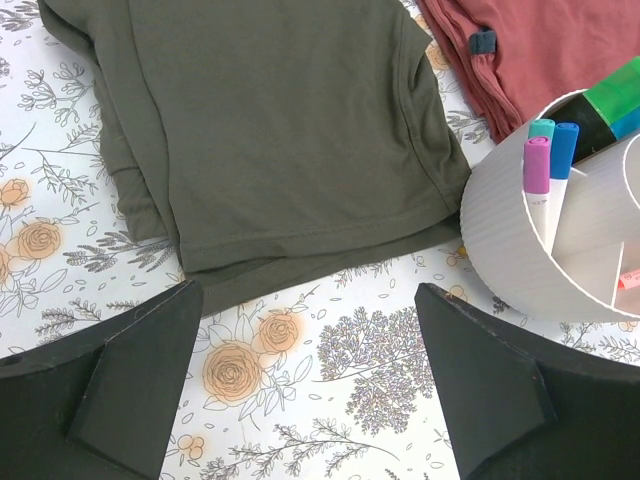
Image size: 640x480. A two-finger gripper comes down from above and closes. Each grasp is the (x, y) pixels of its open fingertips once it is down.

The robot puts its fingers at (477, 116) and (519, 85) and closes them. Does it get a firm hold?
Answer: No

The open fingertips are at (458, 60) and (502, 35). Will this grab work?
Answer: Yes

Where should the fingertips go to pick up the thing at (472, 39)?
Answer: [[458, 50], [502, 47]]

